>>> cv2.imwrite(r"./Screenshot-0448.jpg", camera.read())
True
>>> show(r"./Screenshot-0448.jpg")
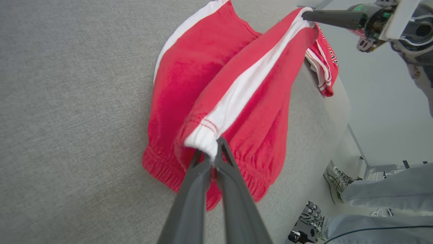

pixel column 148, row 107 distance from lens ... 17.3 centimetres
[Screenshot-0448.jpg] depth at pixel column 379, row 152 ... 118.8 centimetres
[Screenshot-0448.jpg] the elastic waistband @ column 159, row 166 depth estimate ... 15.9 centimetres
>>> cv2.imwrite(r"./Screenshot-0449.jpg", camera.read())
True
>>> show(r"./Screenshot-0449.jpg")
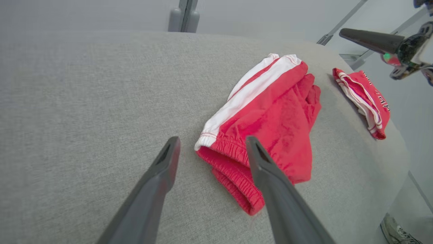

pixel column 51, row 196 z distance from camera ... 14.1 centimetres
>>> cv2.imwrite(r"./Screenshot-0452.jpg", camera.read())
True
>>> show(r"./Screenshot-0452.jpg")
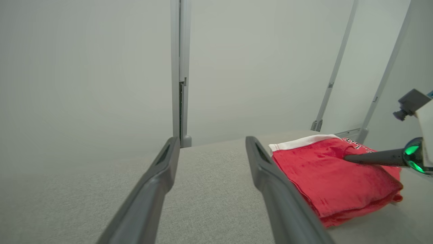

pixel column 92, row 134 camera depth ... 60.5 centimetres
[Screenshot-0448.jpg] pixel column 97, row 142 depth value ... 14.1 centimetres
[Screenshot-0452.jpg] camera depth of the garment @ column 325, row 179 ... 26.9 centimetres
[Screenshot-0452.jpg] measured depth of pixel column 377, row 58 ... 101.4 centimetres
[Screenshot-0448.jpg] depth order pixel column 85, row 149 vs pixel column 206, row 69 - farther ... Pixel column 206, row 69
